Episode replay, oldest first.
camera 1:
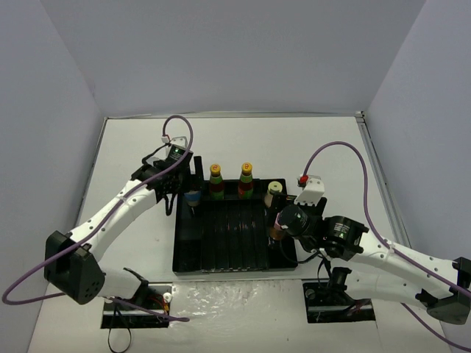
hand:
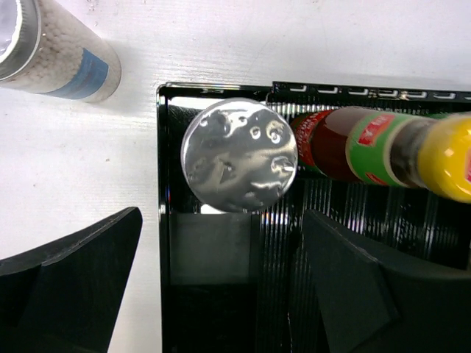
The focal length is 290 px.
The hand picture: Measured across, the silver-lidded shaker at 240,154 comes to 0.057 meters.
